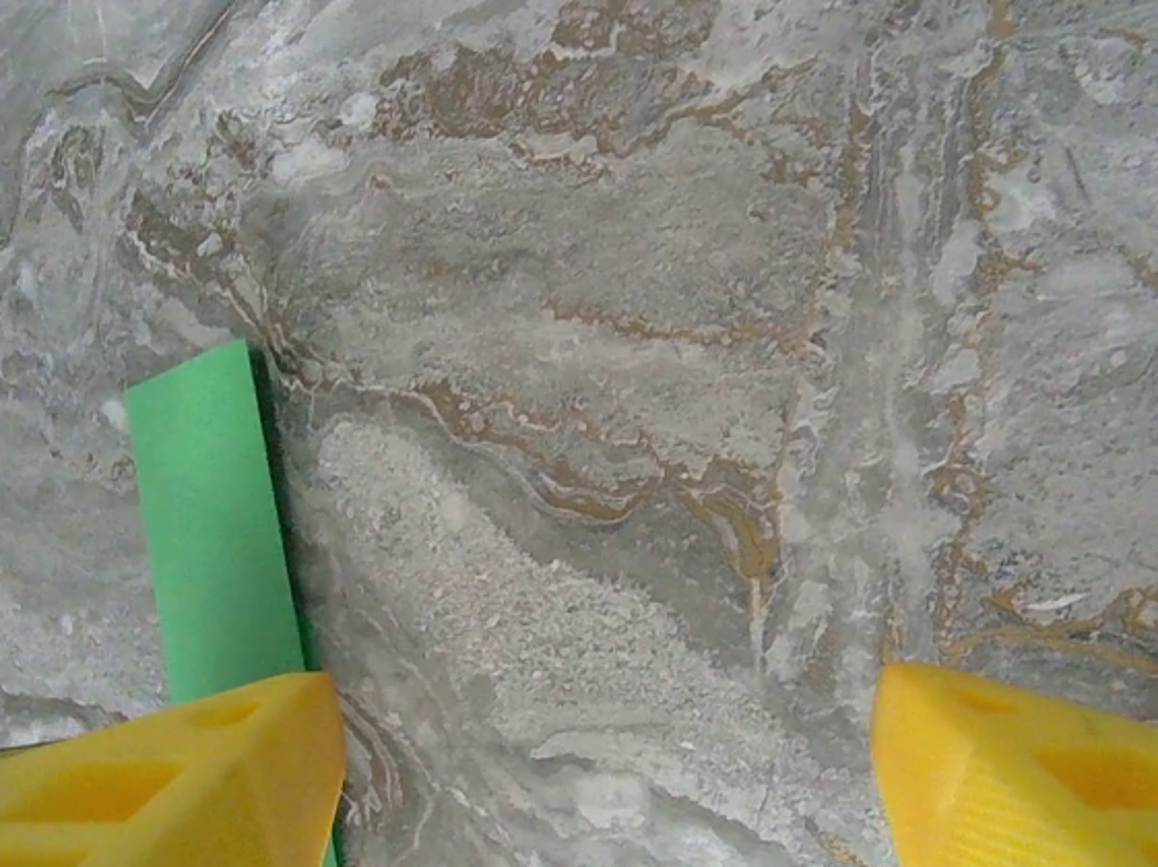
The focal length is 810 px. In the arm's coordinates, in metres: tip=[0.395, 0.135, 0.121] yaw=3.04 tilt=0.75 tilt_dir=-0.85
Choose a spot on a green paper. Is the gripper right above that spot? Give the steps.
Green paper: pixel (209, 527)
Going straight down, the gripper lands at: (867, 575)
Error right in the image: about -0.244 m
Error up in the image: about 0.000 m
Image right, in the arm's axes = (cos(yaw), sin(yaw)) = (cos(3.04), sin(3.04)) = (-0.995, 0.101)
Image up, in the arm's axes = (-sin(yaw), cos(yaw)) = (-0.101, -0.995)
Move = error right * image right + error up * image up = -0.244 * (-0.995, 0.101) + 0.000 * (-0.101, -0.995) = (0.243, -0.025) m
New position = tip + move = (0.395, 0.135) + (0.243, -0.025) = (0.638, 0.110) m
Distance to move = sqrt(0.243^2 + (-0.025)^2) = 0.244 m
Lined up (within 0.02 m)? 0.244 >= 0.02, so no
